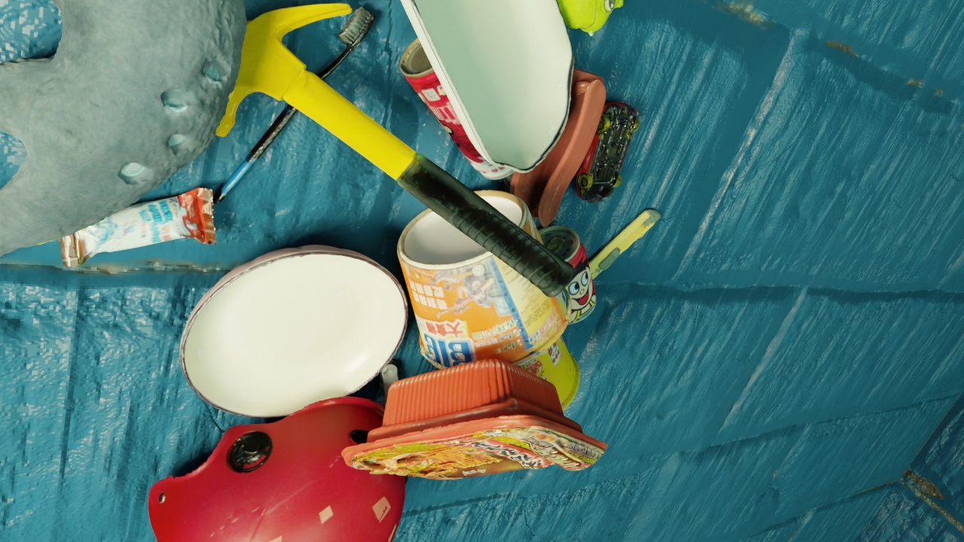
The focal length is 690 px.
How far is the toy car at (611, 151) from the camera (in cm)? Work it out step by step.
Endpoints: (629, 105), (588, 203)
Actual span ≈ 10.9 cm
Apparent span = √((629 − 588)² + (203 − 105)²) = 106 px
Distance from the camera = focal length × actual span / apparent span = 690 × 10.9 / 106 = 71.0 cm
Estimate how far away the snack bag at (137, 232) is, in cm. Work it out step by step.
Endpoints: (59, 240), (212, 214)
Actual span ≈ 11.3 cm
Apparent span = √((212 − 59)² + (240 − 214)²) = 155 px
Distance from the camera = focal length × actual span / apparent span = 690 × 11.3 / 155 = 50.3 cm
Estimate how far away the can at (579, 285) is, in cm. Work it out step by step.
Endpoints: (555, 225), (585, 318)
Actual span ≈ 10.5 cm
Apparent span = √((585 − 555)² + (318 − 225)²) = 98 px
Distance from the camera = focal length × actual span / apparent span = 690 × 10.5 / 98 = 73.9 cm
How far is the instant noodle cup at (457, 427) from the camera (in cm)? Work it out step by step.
Endpoints: (345, 462), (604, 443)
Actual span ≈ 22.5 cm
Apparent span = √((604 − 345)² + (462 − 443)²) = 260 px
Distance from the camera = focal length × actual span / apparent span = 690 × 22.5 / 260 = 59.7 cm
